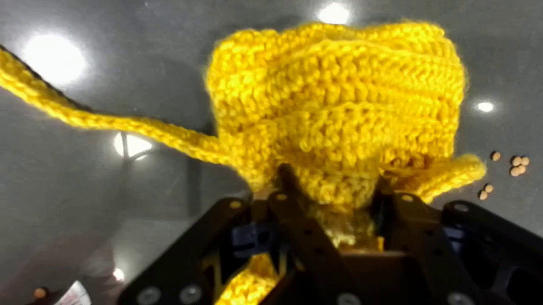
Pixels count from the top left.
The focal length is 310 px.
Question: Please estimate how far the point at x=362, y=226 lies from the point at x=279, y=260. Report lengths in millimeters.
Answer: Best guess: 41 millimeters.

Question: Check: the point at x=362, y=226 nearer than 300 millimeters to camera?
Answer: Yes

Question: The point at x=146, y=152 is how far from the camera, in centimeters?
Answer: That's 16.0 centimeters.

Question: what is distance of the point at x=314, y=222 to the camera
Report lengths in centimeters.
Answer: Looks like 10.2 centimeters.

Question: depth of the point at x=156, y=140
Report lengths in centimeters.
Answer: Roughly 15.9 centimeters.

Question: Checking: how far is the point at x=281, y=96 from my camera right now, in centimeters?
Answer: 13.3 centimeters from the camera.

